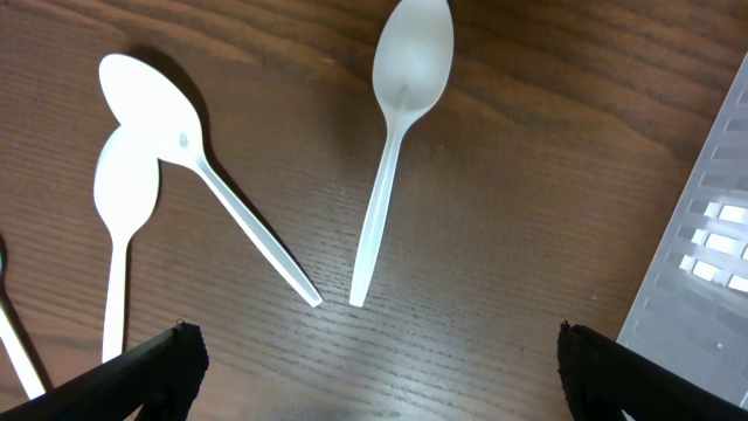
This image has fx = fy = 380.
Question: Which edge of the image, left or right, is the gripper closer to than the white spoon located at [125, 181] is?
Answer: Right

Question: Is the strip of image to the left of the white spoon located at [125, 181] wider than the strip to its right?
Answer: No

